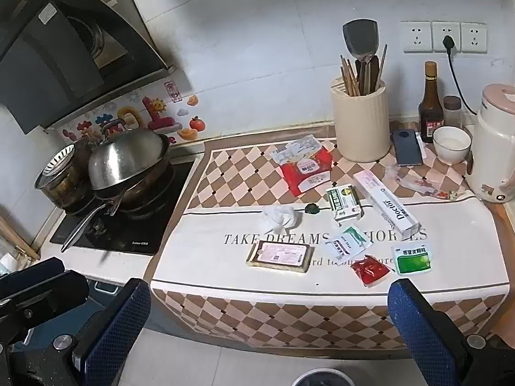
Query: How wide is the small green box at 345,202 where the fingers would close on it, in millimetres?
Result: 72 millimetres
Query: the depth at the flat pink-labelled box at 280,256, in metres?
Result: 0.609 metres
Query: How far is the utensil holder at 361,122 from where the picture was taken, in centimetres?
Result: 65.7 centimetres
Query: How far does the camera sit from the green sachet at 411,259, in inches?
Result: 19.8 inches
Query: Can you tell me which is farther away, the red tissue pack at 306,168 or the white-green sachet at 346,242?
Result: the red tissue pack
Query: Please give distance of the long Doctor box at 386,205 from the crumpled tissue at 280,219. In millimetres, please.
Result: 252 millimetres
